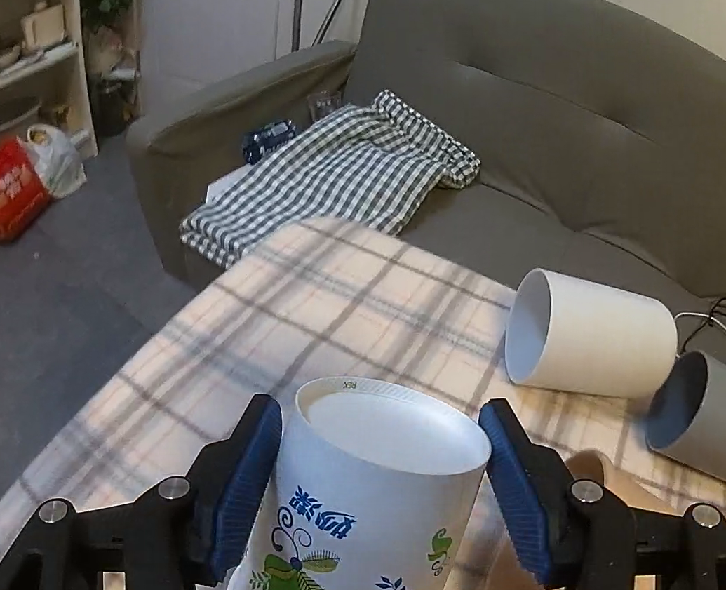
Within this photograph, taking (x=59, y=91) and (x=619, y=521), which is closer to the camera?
(x=619, y=521)

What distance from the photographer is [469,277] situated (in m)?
0.329

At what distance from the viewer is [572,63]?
0.662 m

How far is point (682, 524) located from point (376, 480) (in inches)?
2.48

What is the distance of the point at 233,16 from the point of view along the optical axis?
1.129 meters

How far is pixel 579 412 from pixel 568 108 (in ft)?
2.219

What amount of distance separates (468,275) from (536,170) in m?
0.586

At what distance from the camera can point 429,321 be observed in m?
0.293

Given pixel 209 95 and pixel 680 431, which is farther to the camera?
pixel 209 95

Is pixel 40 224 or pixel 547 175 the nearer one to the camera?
pixel 547 175

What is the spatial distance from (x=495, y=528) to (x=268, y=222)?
54.8 centimetres

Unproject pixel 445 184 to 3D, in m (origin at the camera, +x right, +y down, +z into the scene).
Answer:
(0.155, -0.209, 0.794)

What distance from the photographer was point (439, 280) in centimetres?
32.3

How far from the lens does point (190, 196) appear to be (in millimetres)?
717

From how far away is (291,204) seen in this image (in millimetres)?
689

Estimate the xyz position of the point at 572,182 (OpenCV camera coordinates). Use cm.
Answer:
(41.4, -22.5, 76.6)

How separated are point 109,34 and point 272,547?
2.020 meters

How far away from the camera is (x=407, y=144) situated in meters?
0.811

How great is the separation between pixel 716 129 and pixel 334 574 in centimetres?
88.9

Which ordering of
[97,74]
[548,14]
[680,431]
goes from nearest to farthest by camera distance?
[680,431], [548,14], [97,74]

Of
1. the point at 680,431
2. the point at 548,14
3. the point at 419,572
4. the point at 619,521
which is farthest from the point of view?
the point at 548,14

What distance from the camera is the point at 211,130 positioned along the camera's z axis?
705mm

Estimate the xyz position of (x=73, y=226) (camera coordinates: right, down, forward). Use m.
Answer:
(-0.895, -0.207, 1.106)
